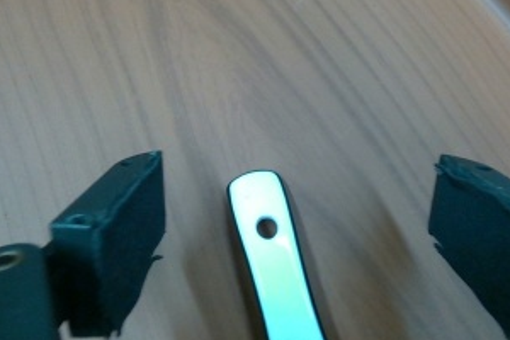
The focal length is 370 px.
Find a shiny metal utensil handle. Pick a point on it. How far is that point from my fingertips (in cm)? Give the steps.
Where the fingertips would meet: at (290, 167), depth ≈ 11.2 cm
Shiny metal utensil handle: at (276, 266), depth ≈ 10.2 cm
Forward = object depth − fingertip depth = 10.2 − 11.2 = -1.0 cm
Right of the fingertips ≈ -0.5 cm
Down from the fingertips ≈ 2.7 cm
Straight-line distance = √(forward² + right² + down²) = √((-1.0)² + (-0.5)² + 2.7²) = 2.9 cm
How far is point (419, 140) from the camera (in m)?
0.126
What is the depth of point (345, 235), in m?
0.115
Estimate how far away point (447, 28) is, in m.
0.143
